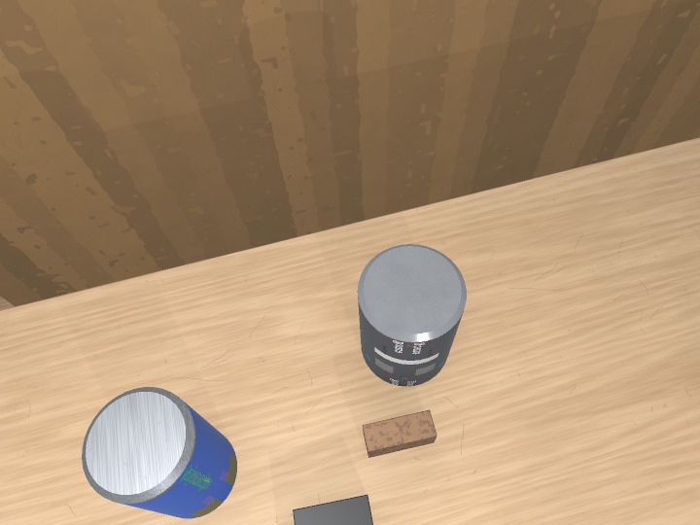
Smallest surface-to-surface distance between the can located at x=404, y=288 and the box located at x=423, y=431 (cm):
2.6
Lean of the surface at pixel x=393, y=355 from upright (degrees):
0
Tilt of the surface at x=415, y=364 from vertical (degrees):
0
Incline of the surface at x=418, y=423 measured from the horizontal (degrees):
0
